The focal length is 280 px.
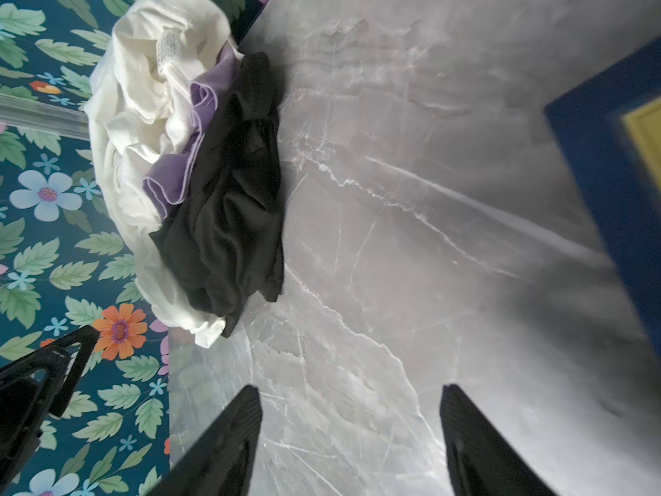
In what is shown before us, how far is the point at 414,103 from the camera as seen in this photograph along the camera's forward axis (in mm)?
144

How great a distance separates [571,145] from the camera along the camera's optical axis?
3.28 inches

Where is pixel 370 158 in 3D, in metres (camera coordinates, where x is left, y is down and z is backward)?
(-0.026, -0.051, -0.168)

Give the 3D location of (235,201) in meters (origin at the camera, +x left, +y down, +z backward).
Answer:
(0.072, -0.034, -0.219)

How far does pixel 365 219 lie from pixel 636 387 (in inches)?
5.13

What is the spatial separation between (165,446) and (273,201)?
0.691 metres

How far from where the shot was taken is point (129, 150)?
0.788ft

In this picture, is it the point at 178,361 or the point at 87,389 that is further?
the point at 87,389

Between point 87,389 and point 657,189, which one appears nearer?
point 657,189

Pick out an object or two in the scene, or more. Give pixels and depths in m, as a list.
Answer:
- small lilac cloth [173,180]: 0.223 m
- black cloth [229,206]: 0.218 m

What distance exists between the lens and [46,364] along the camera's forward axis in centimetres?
21.8

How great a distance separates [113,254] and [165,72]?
20.23 inches

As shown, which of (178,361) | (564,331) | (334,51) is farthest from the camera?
(178,361)

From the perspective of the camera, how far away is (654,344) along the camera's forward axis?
73 mm

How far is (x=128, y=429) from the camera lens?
0.613 m

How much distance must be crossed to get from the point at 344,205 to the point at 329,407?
5.29 inches

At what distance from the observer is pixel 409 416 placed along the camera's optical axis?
5.90 inches

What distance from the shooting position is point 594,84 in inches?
3.07
